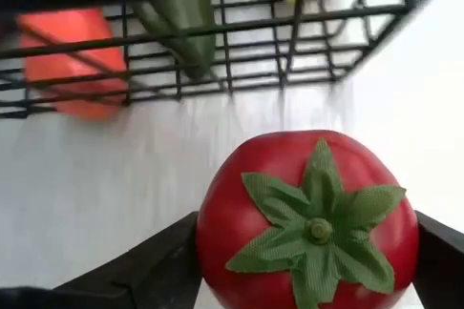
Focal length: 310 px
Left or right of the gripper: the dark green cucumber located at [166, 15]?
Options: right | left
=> left
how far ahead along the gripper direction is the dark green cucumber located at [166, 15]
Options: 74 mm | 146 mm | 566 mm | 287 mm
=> 74 mm
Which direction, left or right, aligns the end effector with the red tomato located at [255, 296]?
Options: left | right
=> left
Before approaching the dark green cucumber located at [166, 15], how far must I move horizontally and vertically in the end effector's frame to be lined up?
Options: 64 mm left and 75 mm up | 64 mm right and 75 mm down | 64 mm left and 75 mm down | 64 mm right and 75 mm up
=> 64 mm left and 75 mm up
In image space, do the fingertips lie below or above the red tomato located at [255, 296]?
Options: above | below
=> above
